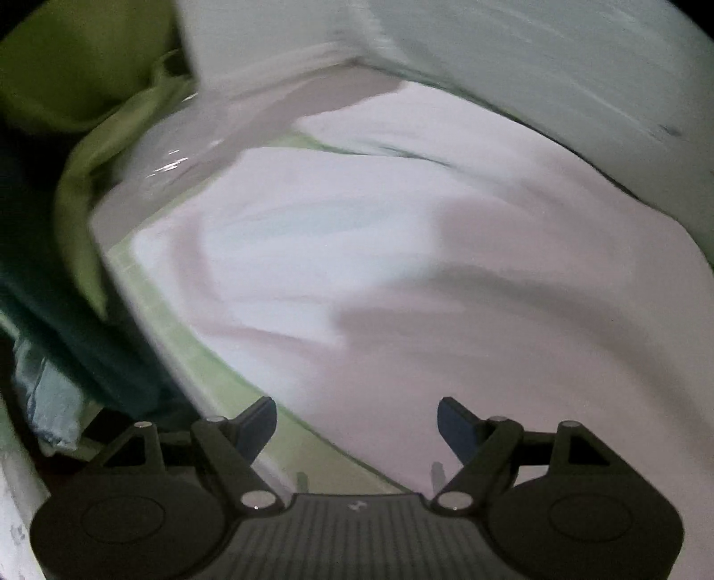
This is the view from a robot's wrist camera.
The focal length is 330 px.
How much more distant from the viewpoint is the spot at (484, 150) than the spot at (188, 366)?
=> Just about 6.2 inches.
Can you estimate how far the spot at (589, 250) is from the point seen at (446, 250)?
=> 6.7 inches or so.
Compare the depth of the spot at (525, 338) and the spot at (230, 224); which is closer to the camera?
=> Looks like the spot at (525, 338).
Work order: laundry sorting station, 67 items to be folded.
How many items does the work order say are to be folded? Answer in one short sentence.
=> The work order says 67 items are to be folded.
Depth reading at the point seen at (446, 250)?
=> About 11.4 inches.
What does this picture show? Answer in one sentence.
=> A black two-fingered gripper is held over a pale, wrinkled piece of cloth on a surface with a green border, with green and dark fabric off to the left.
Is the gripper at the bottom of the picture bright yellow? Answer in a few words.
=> No, it's black.
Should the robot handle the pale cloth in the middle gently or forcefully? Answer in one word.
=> Gently
